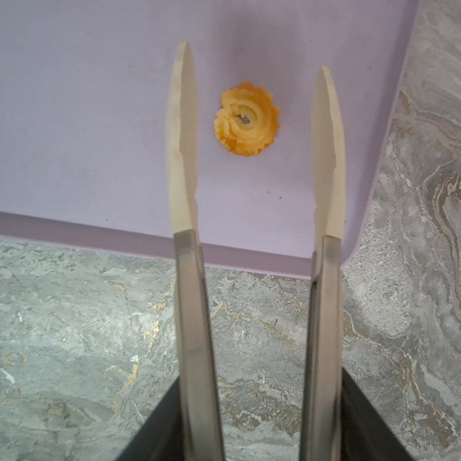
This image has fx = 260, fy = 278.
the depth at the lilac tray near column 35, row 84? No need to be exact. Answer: Approximately 15 centimetres.
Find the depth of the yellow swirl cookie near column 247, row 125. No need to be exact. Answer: Approximately 16 centimetres.
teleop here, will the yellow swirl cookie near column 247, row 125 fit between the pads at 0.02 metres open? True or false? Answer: False.
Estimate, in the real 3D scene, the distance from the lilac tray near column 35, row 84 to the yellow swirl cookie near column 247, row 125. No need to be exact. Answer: Approximately 12 centimetres.
